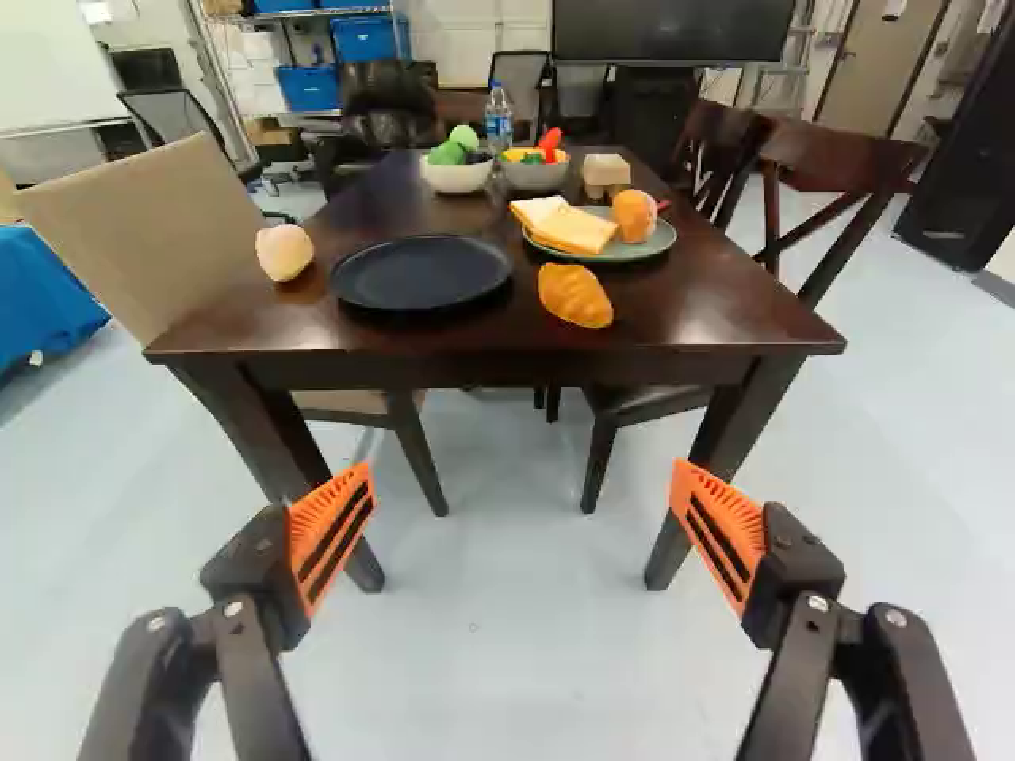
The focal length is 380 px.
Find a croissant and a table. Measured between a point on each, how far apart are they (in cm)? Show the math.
Croissant: at (573, 295), depth: about 43.3 cm
Table: at (722, 309), depth: about 47.2 cm
Offset in the image plane: about 19.2 cm
Depth offset = 47.2 - 43.3 = 3.9 cm
Distance = sqrt(offset in the image plane^2 + depth offset^2) = sqrt(19.2^2 + 3.9^2) = 19.6 cm
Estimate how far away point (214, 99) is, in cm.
335.1
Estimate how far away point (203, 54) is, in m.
3.15
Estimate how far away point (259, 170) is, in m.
2.62
